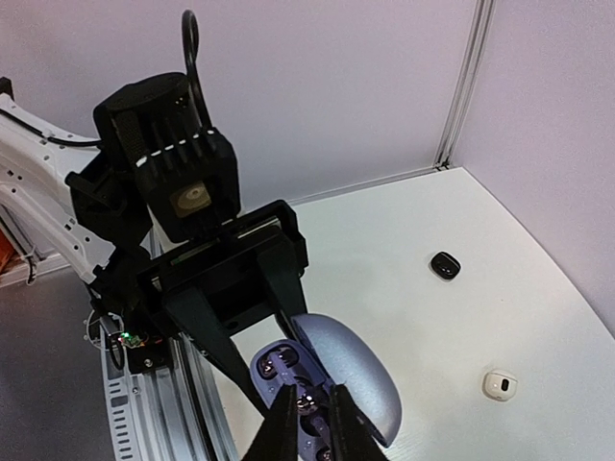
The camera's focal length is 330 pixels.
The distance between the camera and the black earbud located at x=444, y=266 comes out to 54.2 cm.
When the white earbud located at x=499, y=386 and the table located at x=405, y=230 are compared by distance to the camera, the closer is the white earbud.
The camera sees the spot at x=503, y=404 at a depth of 38.3 cm.
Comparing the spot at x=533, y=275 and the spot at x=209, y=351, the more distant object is the spot at x=533, y=275.
